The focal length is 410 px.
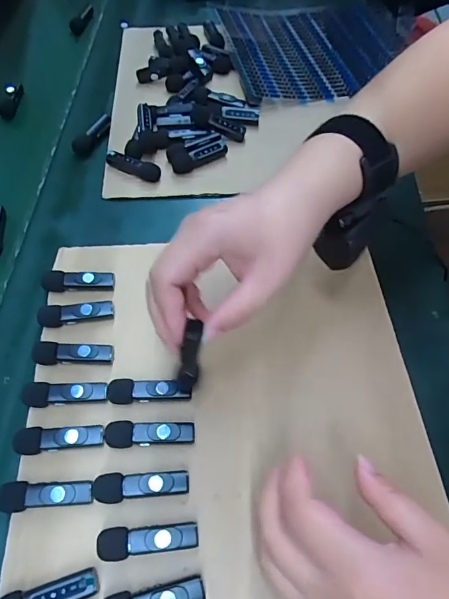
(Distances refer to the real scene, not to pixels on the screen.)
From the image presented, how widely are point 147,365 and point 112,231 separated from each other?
0.162m

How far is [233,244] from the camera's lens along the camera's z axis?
24.2 cm

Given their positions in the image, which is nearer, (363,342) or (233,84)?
(363,342)

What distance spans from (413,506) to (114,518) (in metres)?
0.182

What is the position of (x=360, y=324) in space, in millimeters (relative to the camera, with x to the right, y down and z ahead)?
(116, 23, 370)

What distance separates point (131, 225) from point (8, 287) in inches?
5.30

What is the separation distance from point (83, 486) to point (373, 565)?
18.5 cm

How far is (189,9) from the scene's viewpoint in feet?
2.115

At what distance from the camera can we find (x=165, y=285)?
0.791ft

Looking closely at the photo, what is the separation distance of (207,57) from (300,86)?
0.129 metres

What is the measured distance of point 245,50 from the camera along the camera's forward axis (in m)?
0.558

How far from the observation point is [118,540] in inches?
10.10

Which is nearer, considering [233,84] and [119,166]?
[119,166]

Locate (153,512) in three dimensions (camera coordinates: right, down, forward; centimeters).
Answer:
(-5.0, 14.7, 27.5)

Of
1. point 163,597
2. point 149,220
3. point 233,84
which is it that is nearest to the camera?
point 163,597

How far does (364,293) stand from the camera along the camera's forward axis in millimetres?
379

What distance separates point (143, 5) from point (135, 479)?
0.728 meters

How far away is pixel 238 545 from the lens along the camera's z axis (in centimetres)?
27.3

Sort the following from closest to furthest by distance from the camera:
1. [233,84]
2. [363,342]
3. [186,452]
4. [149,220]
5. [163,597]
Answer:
[163,597] → [186,452] → [363,342] → [149,220] → [233,84]

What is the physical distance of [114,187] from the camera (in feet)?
1.450

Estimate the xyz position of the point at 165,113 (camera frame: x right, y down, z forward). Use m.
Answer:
(-0.071, -0.218, 0.487)

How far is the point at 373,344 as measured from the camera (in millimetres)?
361

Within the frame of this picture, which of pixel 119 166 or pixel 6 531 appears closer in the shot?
pixel 6 531
